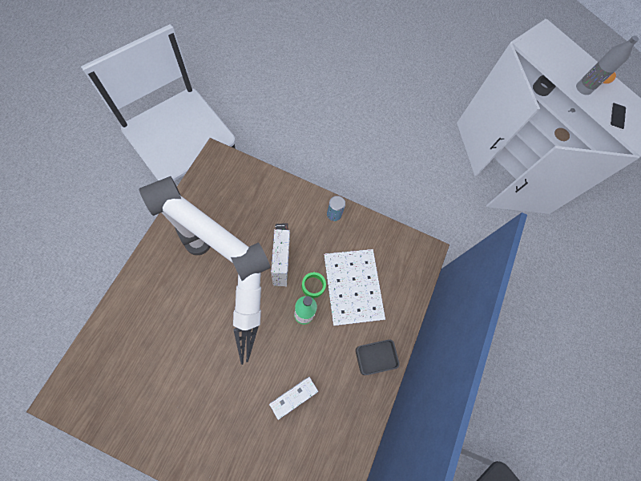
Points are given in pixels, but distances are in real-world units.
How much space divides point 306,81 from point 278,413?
86.75 inches

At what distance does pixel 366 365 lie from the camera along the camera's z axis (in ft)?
4.864

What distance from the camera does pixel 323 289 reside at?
1.522 m

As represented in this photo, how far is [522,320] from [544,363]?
0.844ft

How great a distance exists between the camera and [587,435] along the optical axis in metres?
2.077

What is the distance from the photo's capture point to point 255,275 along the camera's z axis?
1.041m

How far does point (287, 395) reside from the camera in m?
1.336

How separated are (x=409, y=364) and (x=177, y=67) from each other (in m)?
1.799

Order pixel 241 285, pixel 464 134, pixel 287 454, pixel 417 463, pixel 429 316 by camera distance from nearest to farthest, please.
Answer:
1. pixel 241 285
2. pixel 417 463
3. pixel 287 454
4. pixel 429 316
5. pixel 464 134

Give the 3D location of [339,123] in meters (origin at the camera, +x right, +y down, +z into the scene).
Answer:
(0.128, -0.790, 2.614)

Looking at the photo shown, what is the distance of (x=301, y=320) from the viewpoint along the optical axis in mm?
1417

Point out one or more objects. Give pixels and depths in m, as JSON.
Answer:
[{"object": "tray", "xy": [376, 357], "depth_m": 1.496}, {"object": "box", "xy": [293, 398], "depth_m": 1.335}]

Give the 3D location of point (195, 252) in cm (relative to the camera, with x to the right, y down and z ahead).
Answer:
(-50.1, 4.6, 154.3)

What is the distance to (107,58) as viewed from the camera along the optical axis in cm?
161.7

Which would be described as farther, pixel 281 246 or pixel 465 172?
pixel 465 172

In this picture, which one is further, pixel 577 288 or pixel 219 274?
pixel 577 288

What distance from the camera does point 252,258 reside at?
40.22 inches

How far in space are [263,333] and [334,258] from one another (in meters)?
0.417
